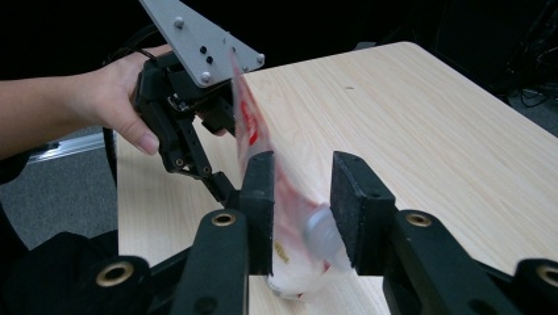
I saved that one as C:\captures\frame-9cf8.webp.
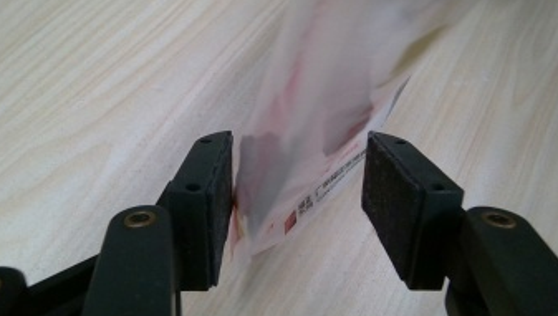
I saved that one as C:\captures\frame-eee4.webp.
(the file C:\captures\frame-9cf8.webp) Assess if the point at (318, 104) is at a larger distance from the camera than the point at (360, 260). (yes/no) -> Yes
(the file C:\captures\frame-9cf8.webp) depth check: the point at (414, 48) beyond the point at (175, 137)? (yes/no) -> Yes
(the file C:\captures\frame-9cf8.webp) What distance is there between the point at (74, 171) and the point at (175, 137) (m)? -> 1.187 meters
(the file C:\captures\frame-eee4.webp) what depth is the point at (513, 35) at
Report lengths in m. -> 0.248 meters
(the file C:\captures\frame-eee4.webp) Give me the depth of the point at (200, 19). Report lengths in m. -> 0.220 meters
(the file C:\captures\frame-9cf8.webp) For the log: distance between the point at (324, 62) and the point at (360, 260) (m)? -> 0.516 meters
